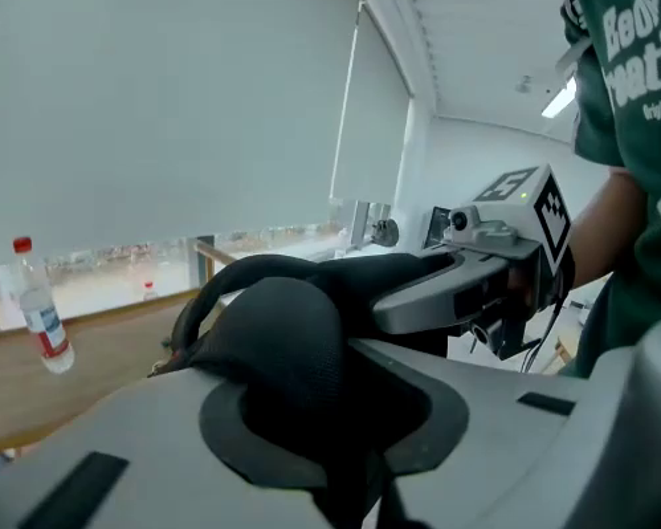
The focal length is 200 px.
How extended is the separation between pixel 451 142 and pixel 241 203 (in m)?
4.22

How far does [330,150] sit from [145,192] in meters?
1.09

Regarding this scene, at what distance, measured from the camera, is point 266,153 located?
2.702 ft

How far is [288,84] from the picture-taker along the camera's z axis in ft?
2.43

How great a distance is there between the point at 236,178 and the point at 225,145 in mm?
145

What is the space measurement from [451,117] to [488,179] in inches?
55.81

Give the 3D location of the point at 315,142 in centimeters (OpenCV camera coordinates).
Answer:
(-8.8, -73.2, 106.5)

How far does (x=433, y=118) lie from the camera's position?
10.400 ft

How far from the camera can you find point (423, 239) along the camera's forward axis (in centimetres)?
394.4

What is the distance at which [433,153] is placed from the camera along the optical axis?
3.40m

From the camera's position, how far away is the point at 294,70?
0.73m

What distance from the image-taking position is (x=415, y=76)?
185.5cm

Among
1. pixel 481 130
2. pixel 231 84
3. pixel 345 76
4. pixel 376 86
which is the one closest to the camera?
pixel 231 84

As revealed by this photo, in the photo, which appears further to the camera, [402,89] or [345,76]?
[402,89]

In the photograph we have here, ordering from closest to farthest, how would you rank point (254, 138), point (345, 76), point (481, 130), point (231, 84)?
1. point (231, 84)
2. point (254, 138)
3. point (345, 76)
4. point (481, 130)

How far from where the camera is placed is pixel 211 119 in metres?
0.56

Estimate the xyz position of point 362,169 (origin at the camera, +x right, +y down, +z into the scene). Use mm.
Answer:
(296, -871, 1687)

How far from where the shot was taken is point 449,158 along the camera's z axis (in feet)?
10.75

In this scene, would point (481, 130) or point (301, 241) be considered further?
point (481, 130)

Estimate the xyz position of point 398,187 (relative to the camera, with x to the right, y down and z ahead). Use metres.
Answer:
(1.061, -1.182, 2.872)

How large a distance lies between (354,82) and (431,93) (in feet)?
7.30

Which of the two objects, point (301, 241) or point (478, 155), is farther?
point (478, 155)

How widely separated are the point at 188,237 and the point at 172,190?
19.3 centimetres
